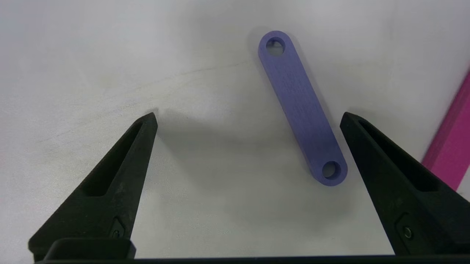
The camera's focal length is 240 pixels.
In the real scene, the long pink holed strip at pixel (446, 160) and the purple strip at pixel (283, 66) are separated by 10.4 cm, point to point.
Measured across, the purple strip at pixel (283, 66) comes to 1.9 cm.
The object referred to as the purple strip at pixel (283, 66) is roughly 8.9 cm long.
